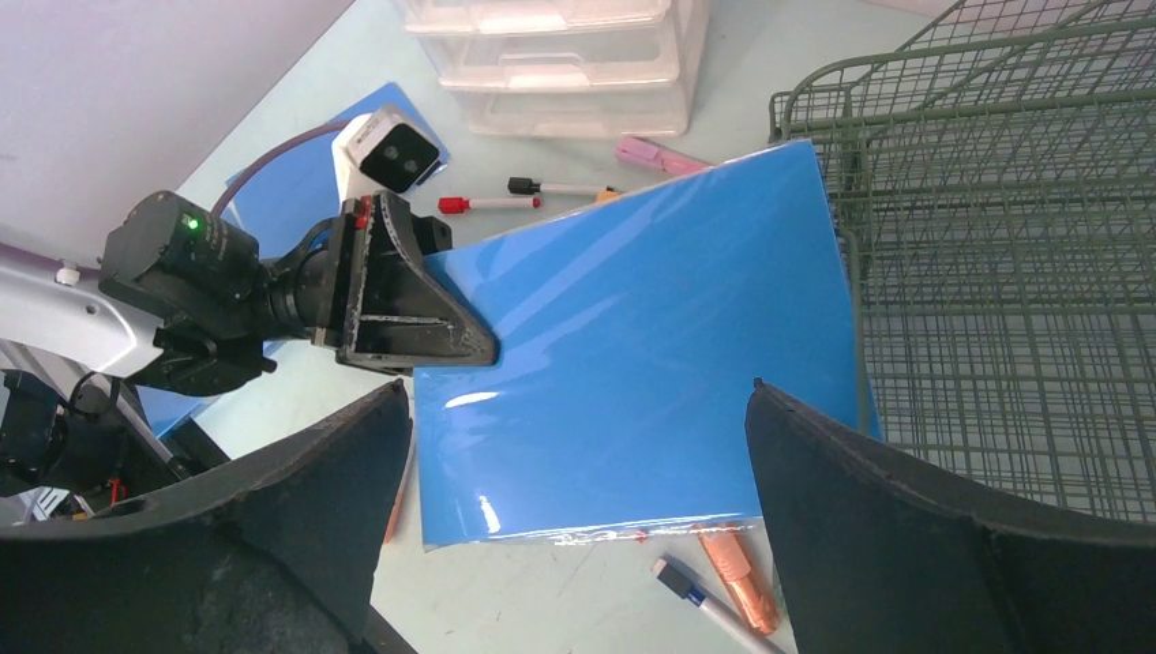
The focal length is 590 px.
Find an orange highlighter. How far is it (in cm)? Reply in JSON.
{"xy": [753, 598], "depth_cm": 37.9}
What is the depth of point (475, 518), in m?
0.290
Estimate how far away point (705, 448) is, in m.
0.255
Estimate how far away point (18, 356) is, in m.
0.652
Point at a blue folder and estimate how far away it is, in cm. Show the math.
Location: (668, 296)
Edges: (416, 369), (852, 321)
Apparent size = √((852 - 416)² + (369 - 321)²) = 439 px
Actual size ≈ 21.8 cm
Distance = focal length · actual size / apparent size = 590 · 21.8 / 439 = 29.3 cm
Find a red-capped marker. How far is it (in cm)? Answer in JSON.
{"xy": [451, 205], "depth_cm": 58.2}
